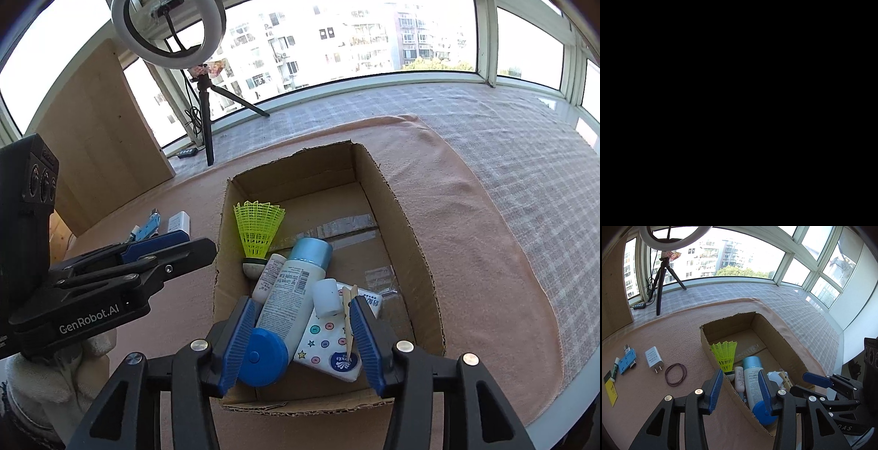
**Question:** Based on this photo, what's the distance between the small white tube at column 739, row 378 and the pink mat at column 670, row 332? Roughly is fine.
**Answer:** approx. 9 inches

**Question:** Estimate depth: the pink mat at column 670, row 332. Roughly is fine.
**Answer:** approx. 10 inches

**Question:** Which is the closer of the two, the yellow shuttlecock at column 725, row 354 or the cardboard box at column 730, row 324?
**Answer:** the yellow shuttlecock

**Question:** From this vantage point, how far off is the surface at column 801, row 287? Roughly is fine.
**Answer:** approx. 43 inches

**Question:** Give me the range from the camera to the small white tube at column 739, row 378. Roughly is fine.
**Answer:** approx. 8 inches

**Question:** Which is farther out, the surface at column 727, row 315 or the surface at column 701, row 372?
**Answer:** the surface at column 727, row 315

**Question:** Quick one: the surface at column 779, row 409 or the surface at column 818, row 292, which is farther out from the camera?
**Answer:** the surface at column 818, row 292

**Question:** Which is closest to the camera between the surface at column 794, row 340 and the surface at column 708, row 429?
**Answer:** the surface at column 708, row 429

